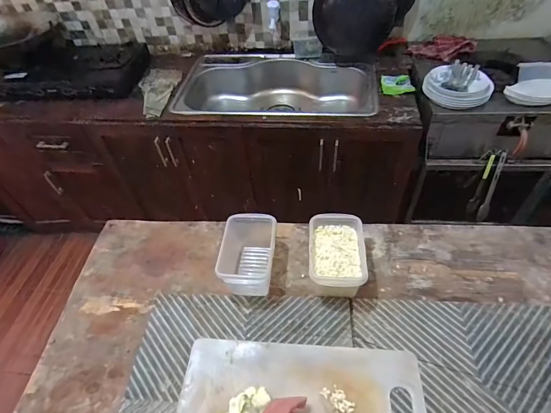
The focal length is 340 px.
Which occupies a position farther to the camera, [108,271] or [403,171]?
[403,171]

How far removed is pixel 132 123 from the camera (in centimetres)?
142.2

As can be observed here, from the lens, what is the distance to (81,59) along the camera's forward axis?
1.68 m

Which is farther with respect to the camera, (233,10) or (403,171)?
(233,10)

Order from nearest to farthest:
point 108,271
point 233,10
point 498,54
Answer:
point 108,271 < point 498,54 < point 233,10

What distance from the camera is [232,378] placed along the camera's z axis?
58.6 centimetres

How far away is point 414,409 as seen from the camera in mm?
534

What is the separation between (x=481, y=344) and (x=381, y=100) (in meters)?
0.98

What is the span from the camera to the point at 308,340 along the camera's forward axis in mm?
626

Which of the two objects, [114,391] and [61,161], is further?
[61,161]

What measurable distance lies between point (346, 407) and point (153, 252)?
52.4cm

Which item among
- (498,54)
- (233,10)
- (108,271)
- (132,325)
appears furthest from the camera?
(233,10)

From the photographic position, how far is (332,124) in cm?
132.3

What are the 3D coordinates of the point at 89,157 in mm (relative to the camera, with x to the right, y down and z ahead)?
(-912, -241, 1657)

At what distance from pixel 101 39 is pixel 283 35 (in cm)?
95.5

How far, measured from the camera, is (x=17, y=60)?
1538 millimetres

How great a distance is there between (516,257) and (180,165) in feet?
4.18

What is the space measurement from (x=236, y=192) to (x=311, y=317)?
1032 mm

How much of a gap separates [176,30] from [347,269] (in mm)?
1565

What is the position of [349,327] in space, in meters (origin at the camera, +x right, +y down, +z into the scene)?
(0.139, 0.227, 0.633)

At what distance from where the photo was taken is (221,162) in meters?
1.54

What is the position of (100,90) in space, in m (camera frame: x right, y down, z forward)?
(-0.782, -0.517, 1.515)

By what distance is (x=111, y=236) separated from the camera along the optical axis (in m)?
0.83
